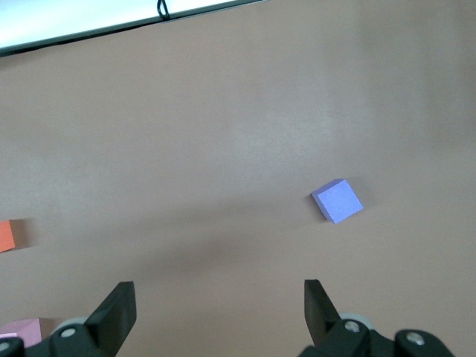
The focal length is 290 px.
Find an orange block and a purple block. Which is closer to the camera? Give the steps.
Orange block: at (7, 243), depth: about 57.7 cm
Purple block: at (336, 198), depth: about 51.5 cm
Compare the depths: 51.5 < 57.7
Answer: purple block
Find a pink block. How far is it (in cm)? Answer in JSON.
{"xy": [27, 329], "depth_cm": 57.2}
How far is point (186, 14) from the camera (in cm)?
57.0
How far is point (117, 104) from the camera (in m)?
0.583
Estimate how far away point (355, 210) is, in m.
0.513
